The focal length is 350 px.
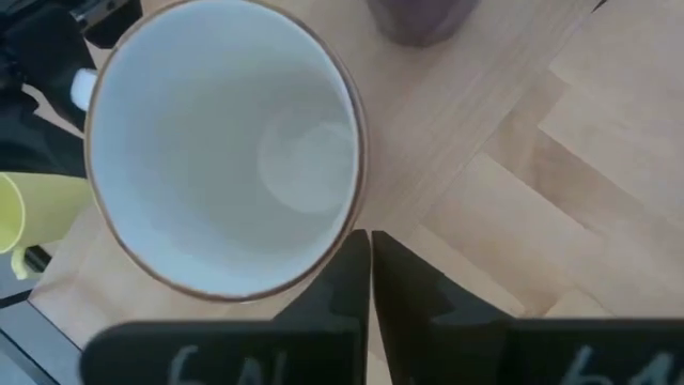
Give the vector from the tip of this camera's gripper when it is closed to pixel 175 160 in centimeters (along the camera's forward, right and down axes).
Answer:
(2.4, -7.4, -3.1)

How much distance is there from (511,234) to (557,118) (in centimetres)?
11.8

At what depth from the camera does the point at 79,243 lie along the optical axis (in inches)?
10.32

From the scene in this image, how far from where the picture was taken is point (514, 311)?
1.127 feet

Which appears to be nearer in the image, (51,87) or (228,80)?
(228,80)

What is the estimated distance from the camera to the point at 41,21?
0.493 feet

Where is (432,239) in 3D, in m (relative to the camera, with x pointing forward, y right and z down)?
(0.354, 0.092, 0.046)

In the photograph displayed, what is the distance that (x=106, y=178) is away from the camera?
0.113 metres

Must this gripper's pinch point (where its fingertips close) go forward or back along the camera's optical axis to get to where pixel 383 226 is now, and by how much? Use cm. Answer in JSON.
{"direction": "forward", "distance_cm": 10.7}

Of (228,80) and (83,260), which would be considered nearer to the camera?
(228,80)

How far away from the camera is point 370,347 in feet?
1.227

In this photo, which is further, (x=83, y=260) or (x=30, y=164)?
(x=83, y=260)

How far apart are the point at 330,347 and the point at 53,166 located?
7.12 inches

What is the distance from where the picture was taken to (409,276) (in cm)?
7.5

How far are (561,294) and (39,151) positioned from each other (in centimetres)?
40.9

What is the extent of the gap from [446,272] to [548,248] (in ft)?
0.326

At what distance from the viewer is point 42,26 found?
15.1 cm

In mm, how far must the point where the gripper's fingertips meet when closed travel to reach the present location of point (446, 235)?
261

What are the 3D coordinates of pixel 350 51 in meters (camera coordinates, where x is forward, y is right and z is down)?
(0.214, 0.005, -0.087)

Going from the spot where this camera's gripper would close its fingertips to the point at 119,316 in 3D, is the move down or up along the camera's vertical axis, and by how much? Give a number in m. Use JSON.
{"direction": "down", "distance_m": 0.073}

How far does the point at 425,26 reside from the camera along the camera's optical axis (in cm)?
18.2

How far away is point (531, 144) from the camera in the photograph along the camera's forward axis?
33.1 centimetres

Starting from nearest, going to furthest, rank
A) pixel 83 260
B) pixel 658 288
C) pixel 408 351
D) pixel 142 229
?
pixel 408 351 < pixel 142 229 < pixel 83 260 < pixel 658 288

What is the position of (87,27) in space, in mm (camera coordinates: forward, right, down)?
(181, -134, -87)

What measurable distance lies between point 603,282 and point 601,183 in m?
0.094

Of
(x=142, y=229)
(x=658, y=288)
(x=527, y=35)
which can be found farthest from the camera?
(x=658, y=288)

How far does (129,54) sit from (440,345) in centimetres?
11.8
